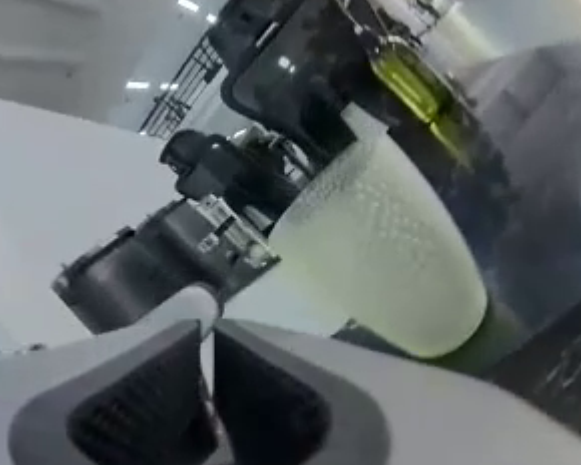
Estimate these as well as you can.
Input: Does the surface at 311,95 or the surface at 369,43 sit farther from the camera?
Output: surface at 311,95
Input: Find the depth of the surface at 251,213. In metres, please. A rough figure will do.
Output: 1.46
Input: From where this photo was taken, how far away is the surface at 271,175? In metres, please. A rough figure will do.
Output: 1.38
Input: camera to the surface at 307,67 distance pls
In metres, please. A rough figure will do.
Output: 0.90
Input: Find the distance between the surface at 295,23 and the camera. In metres, please. A rough figure will do.
Output: 0.80
Input: how far away is the surface at 307,67 from the surface at 251,213
In metres, please. A rough figure will do.
Output: 0.76
